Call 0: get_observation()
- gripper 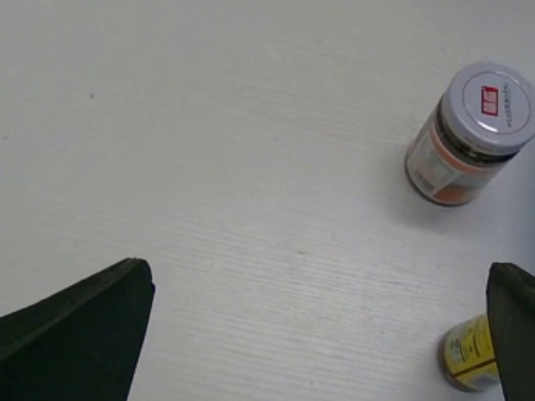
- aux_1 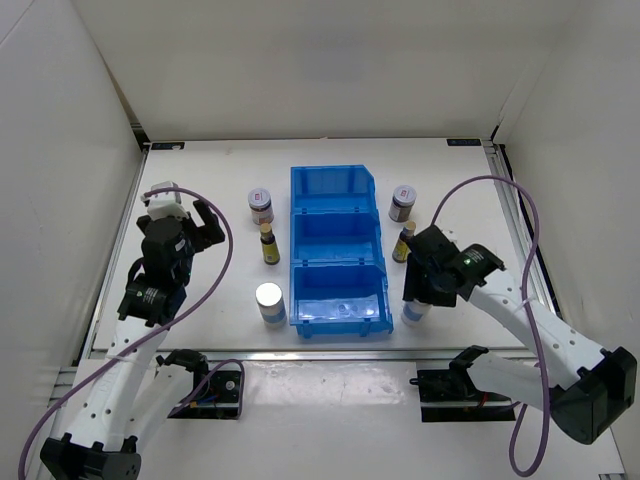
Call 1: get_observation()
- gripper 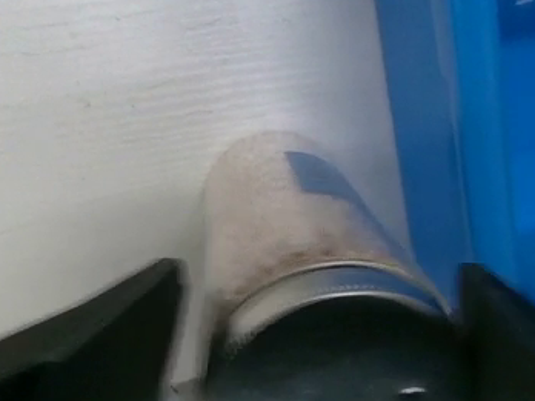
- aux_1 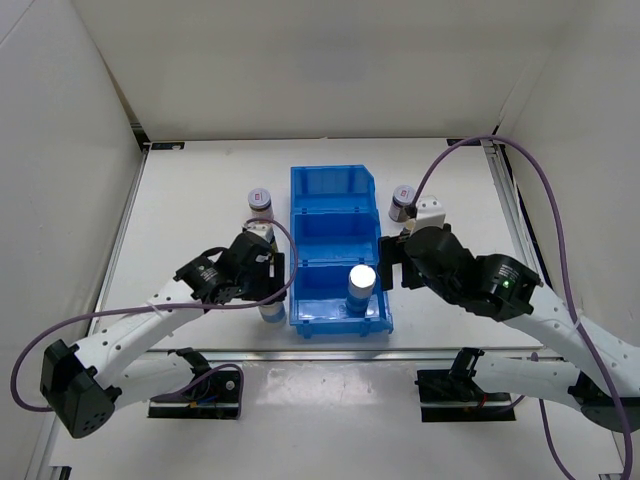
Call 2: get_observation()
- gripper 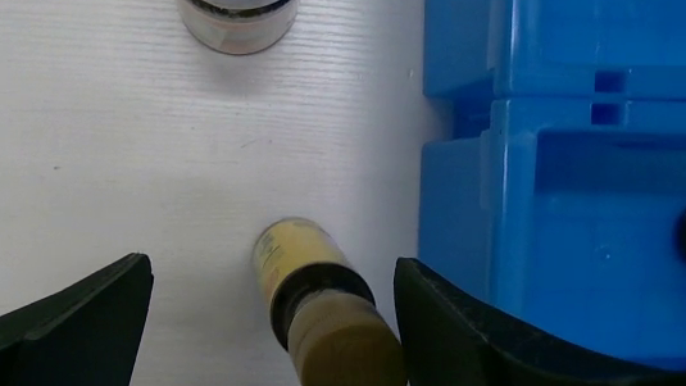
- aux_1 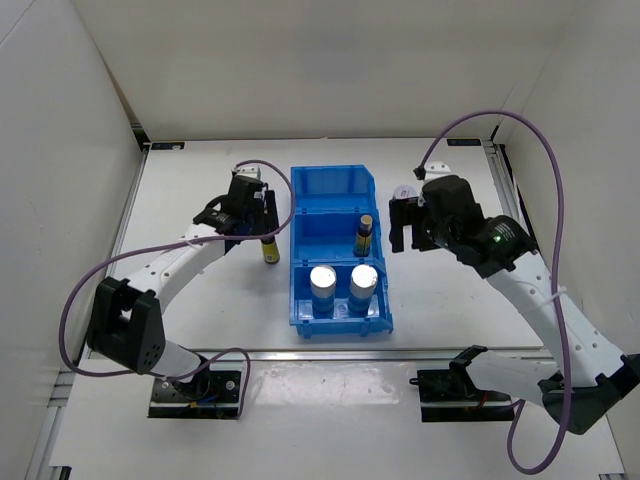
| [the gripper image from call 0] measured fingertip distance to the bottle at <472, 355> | 22.9 centimeters |
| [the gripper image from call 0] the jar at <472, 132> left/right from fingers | right by 8.5 centimeters |
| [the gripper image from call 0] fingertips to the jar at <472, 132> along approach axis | 18.3 centimeters |
